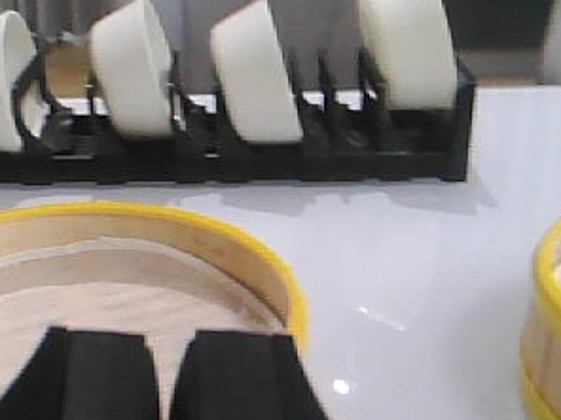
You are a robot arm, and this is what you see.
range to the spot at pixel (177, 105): 29.0in.
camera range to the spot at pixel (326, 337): 20.5in.
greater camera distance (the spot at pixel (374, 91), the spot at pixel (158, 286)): The spot at pixel (374, 91).
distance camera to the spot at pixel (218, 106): 28.4in.
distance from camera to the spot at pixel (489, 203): 27.0in.
